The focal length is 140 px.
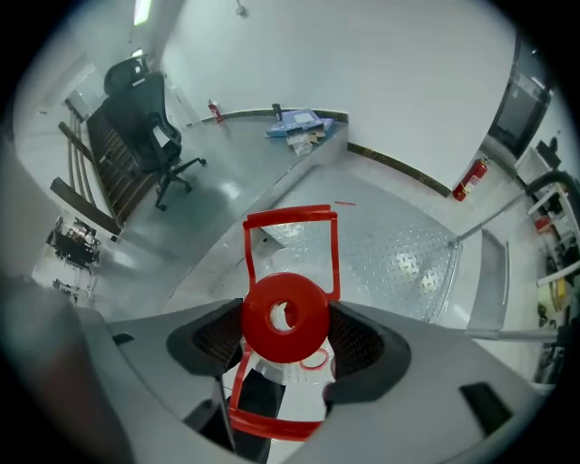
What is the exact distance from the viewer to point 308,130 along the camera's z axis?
0.84m

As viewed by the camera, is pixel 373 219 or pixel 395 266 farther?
pixel 373 219

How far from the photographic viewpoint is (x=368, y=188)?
0.74m

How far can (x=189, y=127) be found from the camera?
2.99 m

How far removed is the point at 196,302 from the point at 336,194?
1151mm

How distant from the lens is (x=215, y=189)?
910 mm

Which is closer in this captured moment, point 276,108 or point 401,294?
point 401,294

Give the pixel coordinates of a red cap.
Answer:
(285, 318)

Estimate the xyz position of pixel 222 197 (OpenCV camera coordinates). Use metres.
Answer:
(-0.448, -0.247, 0.844)

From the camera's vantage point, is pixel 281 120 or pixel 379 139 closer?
pixel 379 139

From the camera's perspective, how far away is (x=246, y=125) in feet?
4.78

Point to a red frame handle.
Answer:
(290,218)

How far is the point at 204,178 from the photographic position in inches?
41.18

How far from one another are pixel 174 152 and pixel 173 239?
711 mm

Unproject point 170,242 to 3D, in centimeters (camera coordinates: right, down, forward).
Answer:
(-82.6, 5.7, 77.7)

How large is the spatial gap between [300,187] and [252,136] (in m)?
0.91

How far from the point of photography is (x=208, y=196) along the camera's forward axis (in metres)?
0.89

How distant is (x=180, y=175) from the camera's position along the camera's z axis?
4.067 feet

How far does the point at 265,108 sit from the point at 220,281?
200.5 cm
